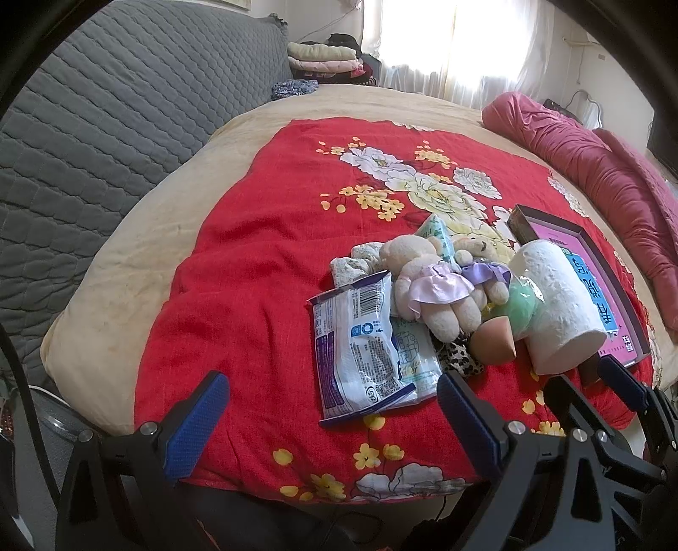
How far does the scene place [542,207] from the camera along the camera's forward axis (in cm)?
43.4

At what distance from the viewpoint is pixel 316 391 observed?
0.624 feet

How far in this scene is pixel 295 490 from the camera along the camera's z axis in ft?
0.55

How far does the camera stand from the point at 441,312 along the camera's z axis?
174mm

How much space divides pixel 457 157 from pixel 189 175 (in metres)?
0.60

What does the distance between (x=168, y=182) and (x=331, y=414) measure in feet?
1.75

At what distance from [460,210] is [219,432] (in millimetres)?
426

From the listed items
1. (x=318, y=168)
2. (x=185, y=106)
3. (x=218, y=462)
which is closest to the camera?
(x=218, y=462)

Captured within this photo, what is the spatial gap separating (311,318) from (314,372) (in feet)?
0.16

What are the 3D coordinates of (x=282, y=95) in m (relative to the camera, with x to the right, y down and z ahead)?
(-0.269, -1.018, 1.012)

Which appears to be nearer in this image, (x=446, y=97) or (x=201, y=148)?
(x=201, y=148)

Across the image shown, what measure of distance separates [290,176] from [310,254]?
18.9 centimetres

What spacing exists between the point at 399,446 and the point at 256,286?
0.19m

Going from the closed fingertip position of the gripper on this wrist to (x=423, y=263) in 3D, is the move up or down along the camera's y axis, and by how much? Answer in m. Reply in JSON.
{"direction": "up", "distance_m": 0.060}

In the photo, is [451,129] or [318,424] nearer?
[318,424]

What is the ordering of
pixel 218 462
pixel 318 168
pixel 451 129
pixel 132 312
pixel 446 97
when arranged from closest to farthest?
pixel 218 462 < pixel 132 312 < pixel 318 168 < pixel 451 129 < pixel 446 97

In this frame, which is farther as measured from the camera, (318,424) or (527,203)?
(527,203)

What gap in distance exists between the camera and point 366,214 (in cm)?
33.0

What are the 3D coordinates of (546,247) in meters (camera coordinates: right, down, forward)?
(0.229, -0.052, 0.210)

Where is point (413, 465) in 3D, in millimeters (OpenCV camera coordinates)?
(63, 137, 172)

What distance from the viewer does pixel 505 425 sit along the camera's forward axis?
0.07 m

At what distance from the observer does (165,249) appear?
11.22 inches

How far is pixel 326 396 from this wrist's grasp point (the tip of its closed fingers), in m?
0.06

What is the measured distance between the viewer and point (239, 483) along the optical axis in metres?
0.16

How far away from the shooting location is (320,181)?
0.38 metres

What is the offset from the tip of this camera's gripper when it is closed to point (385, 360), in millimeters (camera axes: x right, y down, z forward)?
(34, 10, 42)

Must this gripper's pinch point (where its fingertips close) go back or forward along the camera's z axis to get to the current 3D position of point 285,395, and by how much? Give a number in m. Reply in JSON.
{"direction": "forward", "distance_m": 0.057}
